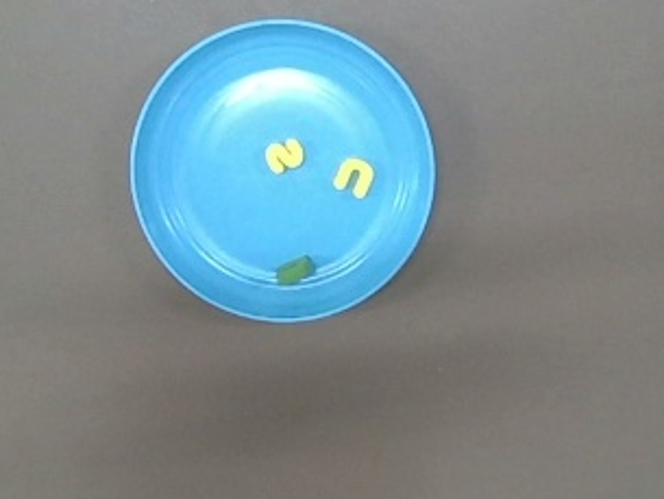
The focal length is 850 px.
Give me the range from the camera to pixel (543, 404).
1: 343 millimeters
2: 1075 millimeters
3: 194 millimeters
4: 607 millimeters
4
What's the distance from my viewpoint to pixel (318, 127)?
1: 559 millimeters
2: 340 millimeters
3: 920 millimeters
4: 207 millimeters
1
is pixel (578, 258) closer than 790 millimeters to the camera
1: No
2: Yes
2
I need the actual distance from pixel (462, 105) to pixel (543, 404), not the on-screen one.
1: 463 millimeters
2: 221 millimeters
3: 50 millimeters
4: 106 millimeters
2
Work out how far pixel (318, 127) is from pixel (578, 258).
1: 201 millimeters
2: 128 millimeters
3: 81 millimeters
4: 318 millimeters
1
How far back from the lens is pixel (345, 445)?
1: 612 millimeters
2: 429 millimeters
1
